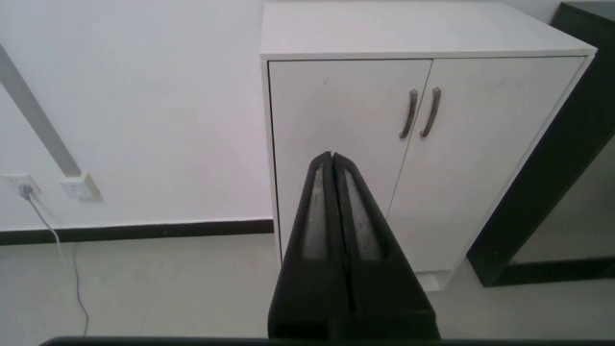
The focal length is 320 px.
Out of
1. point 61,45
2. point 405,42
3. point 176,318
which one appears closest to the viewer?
point 405,42

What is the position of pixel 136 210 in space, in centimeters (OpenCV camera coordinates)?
(-63.0, 12.8, 116.9)

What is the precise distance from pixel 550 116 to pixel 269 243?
0.98 meters

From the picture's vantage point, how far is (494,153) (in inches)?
27.13

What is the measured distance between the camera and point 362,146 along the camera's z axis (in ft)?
2.09

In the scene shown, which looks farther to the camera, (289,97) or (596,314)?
(596,314)

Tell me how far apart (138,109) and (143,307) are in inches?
26.87

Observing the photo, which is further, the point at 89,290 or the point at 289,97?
the point at 89,290

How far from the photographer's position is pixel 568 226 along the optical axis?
3.126 ft

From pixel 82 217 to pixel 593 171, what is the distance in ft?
5.32

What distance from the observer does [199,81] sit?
847 mm

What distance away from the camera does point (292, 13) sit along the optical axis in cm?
64.5

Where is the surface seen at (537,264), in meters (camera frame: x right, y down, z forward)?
(0.846, 0.325, 1.126)

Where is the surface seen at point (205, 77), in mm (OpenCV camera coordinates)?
(-269, -264, 841)

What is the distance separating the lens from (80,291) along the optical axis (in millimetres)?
1121

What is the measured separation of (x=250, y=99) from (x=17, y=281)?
3.647 feet

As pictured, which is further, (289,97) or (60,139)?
(60,139)

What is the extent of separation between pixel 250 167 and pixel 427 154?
0.60m

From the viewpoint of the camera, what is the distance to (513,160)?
710 mm

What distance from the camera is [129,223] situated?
121.2 cm

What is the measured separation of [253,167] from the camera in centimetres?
106.9

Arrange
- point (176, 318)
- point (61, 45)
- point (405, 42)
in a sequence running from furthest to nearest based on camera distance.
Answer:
1. point (176, 318)
2. point (61, 45)
3. point (405, 42)

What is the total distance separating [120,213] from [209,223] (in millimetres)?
328
